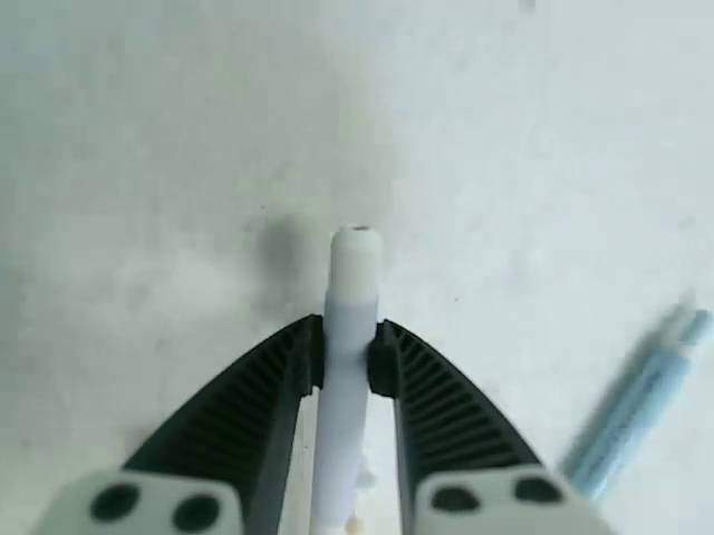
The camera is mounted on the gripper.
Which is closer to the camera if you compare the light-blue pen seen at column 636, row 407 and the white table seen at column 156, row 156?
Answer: white table
